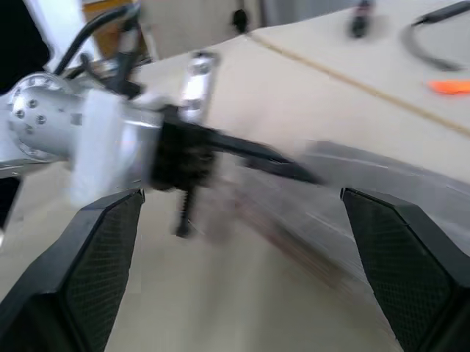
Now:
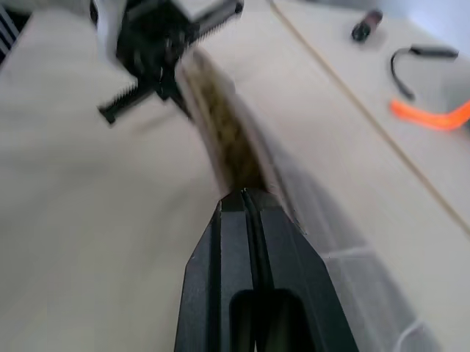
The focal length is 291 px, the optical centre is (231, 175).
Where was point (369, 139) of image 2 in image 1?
[428, 137]
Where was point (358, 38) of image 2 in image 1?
[359, 33]
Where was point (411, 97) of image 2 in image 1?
[455, 69]
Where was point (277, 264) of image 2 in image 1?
on the gripper
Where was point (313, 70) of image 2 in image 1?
[325, 85]
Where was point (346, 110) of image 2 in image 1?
[384, 113]
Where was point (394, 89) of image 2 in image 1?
[427, 68]
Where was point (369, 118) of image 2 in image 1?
[415, 112]
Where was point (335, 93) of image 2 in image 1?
[361, 99]
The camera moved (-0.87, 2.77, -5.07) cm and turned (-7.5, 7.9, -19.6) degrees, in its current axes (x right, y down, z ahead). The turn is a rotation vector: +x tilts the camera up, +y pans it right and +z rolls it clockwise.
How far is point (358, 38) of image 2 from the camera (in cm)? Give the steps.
In image 1: (359, 33)
Lens distortion: small
Corrected for the turn = (359, 33) rotated by (7.5, -7.9, 19.6) degrees = (366, 40)
Parallax in x = 366 - 358 = 8 px, too small to triangulate
Depth: about 47.9 cm
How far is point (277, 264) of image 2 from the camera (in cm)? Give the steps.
In image 1: it moves with the camera, so can't triangulate
Depth: about 6.1 cm
